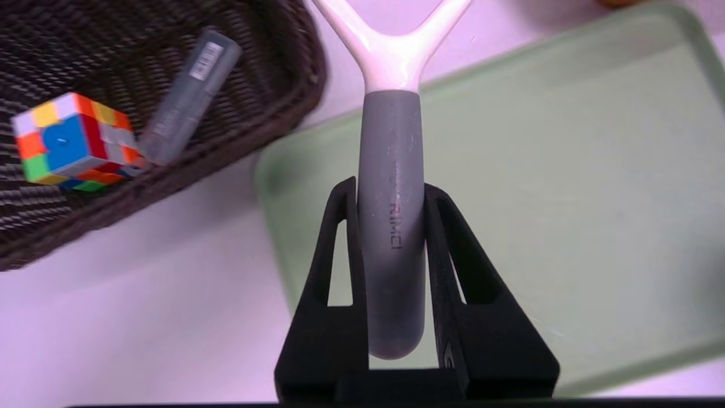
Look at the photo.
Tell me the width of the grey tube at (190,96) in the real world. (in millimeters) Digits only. 34
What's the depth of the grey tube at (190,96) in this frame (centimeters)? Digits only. 31.2
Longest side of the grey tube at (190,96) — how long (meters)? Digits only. 0.127
